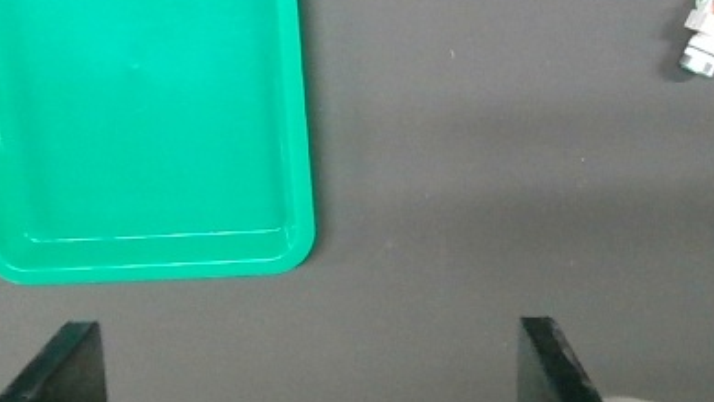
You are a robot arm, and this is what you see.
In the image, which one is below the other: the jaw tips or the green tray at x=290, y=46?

the jaw tips

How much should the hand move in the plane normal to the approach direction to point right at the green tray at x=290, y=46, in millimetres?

38 to the left and 68 up

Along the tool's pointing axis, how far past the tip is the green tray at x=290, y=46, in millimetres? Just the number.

352

